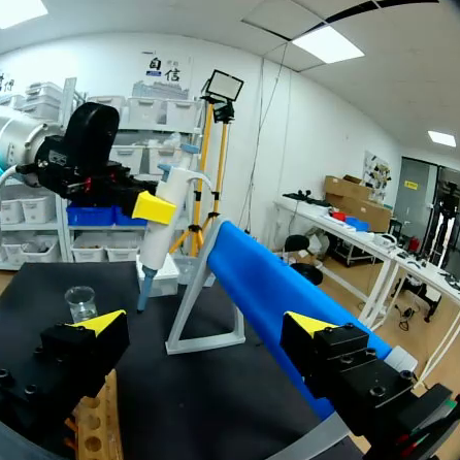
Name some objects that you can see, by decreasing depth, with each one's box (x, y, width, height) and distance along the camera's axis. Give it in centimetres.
- cardboard box: [324, 176, 47, 24]; 261.8 cm
- cardboard box: [326, 194, 66, 38]; 240.0 cm
- white storage bin: [71, 232, 40, 31]; 187.4 cm
- blue storage bin: [112, 206, 35, 20]; 167.8 cm
- white storage bin: [147, 146, 35, 29]; 159.6 cm
- white storage bin: [22, 236, 38, 27]; 158.5 cm
- white storage bin: [166, 100, 34, 30]; 158.1 cm
- blue storage bin: [67, 205, 47, 21]; 154.9 cm
- white storage bin: [110, 145, 34, 29]; 150.9 cm
- white storage bin: [128, 97, 35, 28]; 148.9 cm
- white storage bin: [21, 195, 35, 29]; 146.0 cm
- white storage bin: [88, 96, 37, 21]; 136.6 cm
- white storage bin: [173, 255, 43, 33]; 68.4 cm
- white storage bin: [135, 255, 44, 42]; 54.6 cm

